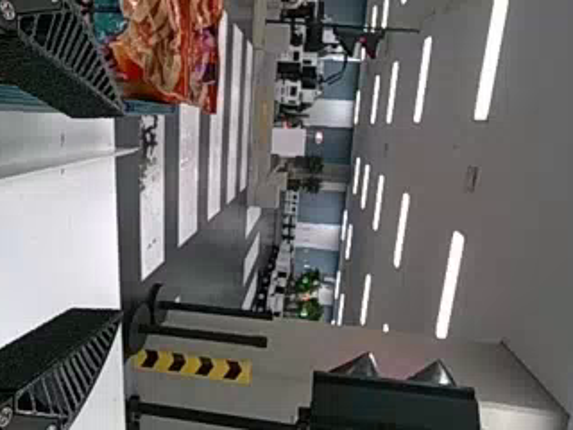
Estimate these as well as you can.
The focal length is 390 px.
Prompt: I need to know: is the spot at pixel (179, 217) nearer the camera than the spot at pixel (450, 206) is? (yes/no)
Response: Yes.

Prompt: How do the spot at pixel (489, 257) and the spot at pixel (213, 260) compare, which is closer to the camera?
Response: The spot at pixel (489, 257).

Prompt: What distance separates the spot at pixel (136, 301) from the camera?
Response: 8.3 ft.

Prompt: How far is the spot at pixel (242, 237) from me, looking through this camera?
Response: 21.8 ft.

Prompt: How far does the spot at pixel (267, 34) lie from the point of view of this shot?
Response: 20.3 ft.

